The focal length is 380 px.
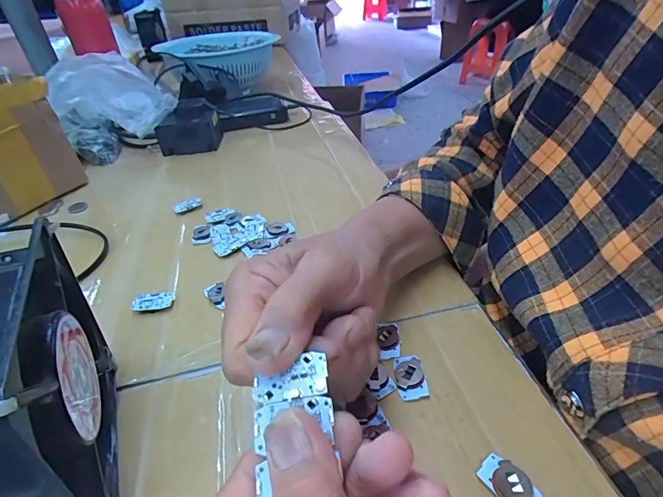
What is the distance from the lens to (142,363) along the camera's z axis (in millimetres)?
262

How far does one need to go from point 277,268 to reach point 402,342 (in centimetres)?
11.1

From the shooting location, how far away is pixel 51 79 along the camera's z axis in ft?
1.526

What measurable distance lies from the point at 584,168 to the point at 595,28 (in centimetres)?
7.6

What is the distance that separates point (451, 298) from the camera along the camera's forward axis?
0.293 m

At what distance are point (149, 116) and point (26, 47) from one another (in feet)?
0.721

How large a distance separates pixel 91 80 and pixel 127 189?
6.17 inches

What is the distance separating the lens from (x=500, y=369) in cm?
24.3

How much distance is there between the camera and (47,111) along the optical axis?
1.369 feet

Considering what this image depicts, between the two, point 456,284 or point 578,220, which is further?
point 456,284

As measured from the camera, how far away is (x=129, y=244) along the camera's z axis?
0.371m

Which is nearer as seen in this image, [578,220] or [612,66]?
[612,66]

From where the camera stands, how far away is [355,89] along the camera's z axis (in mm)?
1766

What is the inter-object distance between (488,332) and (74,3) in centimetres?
67.8

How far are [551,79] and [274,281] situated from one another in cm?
20.7

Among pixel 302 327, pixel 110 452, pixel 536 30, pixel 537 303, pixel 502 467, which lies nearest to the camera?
pixel 302 327

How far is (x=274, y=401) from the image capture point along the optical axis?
14.9 cm

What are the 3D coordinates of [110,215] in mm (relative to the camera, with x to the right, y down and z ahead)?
(-236, -36, 411)

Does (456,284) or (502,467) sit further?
(456,284)

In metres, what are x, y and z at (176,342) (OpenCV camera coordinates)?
(-0.111, 0.067, 0.275)

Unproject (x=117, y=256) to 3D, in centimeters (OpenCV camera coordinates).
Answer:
(-19.7, 0.8, 35.4)

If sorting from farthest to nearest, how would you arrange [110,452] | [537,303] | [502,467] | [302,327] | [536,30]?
[536,30] → [537,303] → [110,452] → [502,467] → [302,327]

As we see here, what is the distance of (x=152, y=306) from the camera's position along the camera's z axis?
0.296m
